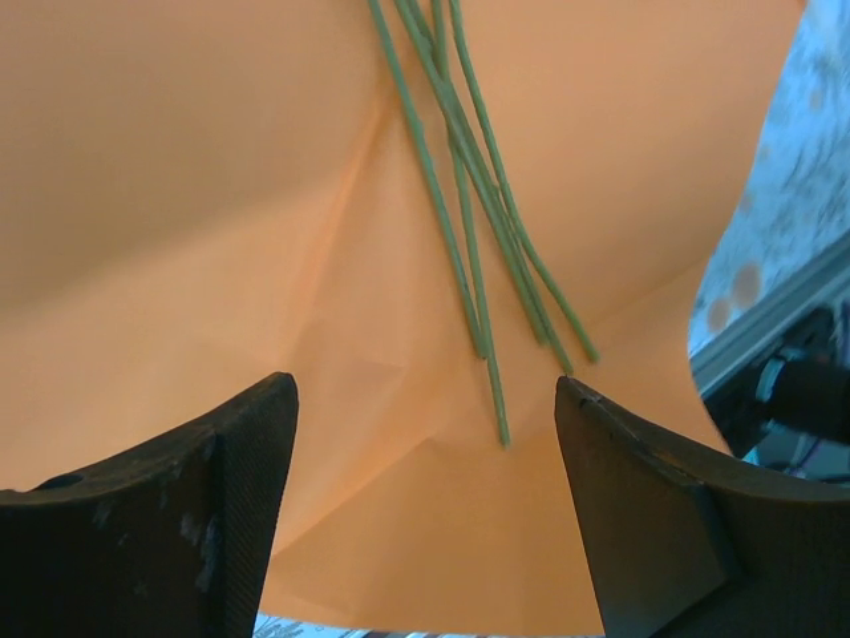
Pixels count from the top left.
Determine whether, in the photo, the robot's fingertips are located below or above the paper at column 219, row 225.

below

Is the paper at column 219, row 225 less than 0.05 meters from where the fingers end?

no

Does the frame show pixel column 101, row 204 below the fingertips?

no

